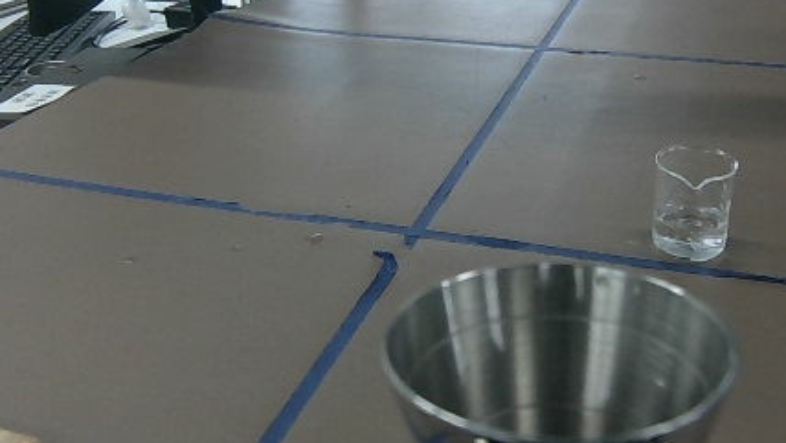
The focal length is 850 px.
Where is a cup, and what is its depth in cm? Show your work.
Position in the image: (702, 215)
Opposite edges: (654, 198), (729, 208)
Size in the image = √((729 − 654)² + (208 − 198)²) = 76 px
Physical size ≈ 4.5 cm
Depth = focal length × physical size ÷ size in the image = 850 × 4.5 ÷ 76 = 50.3 cm
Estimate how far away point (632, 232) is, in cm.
56.3
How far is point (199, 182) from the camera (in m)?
0.63
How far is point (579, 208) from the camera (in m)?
0.59
